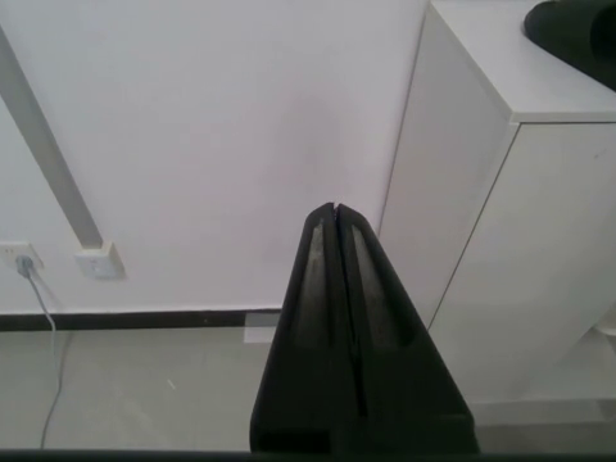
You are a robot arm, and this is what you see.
**Question:** depth from camera for pixel (x=324, y=78)
Options: 310 millimeters | 650 millimeters
**Answer:** 650 millimeters

**Question:** I'd like to know which is nearer the camera: pixel (x=230, y=28) or pixel (x=317, y=194).
Options: pixel (x=317, y=194) | pixel (x=230, y=28)
**Answer:** pixel (x=230, y=28)

**Question:** Tell me whether pixel (x=123, y=443) is closer to the camera than pixel (x=584, y=148).
Options: No | Yes
**Answer:** No

**Question:** What's the camera depth reading for pixel (x=235, y=293)?
Options: 1990 millimeters | 1012 millimeters | 514 millimeters
**Answer:** 1012 millimeters

**Question:** What's the z-distance of pixel (x=379, y=90) from the camera?
Options: 1362 millimeters | 663 millimeters
**Answer:** 663 millimeters

**Question:** How far is it from pixel (x=379, y=90) over to pixel (x=123, y=443)?
Options: 867 millimeters | 1662 millimeters | 3185 millimeters
**Answer:** 867 millimeters

**Question:** How much is the distance from pixel (x=324, y=78) to pixel (x=317, y=194)?
Options: 986 millimeters | 227 millimeters | 2053 millimeters | 473 millimeters
**Answer:** 227 millimeters

